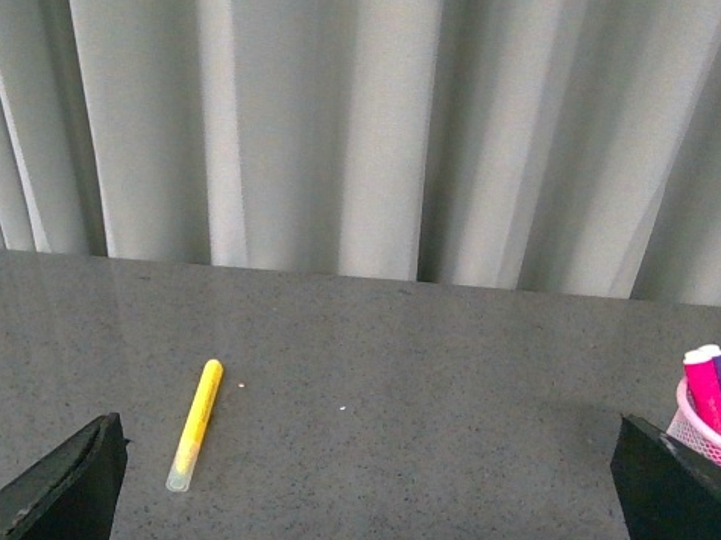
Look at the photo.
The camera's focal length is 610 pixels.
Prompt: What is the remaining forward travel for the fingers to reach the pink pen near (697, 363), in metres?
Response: About 0.222 metres along the axis.

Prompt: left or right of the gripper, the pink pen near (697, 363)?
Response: The pink pen near (697, 363)? right.

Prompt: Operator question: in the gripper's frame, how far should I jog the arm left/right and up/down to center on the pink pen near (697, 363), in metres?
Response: Move the gripper 0.228 metres to the right and 0.139 metres down.

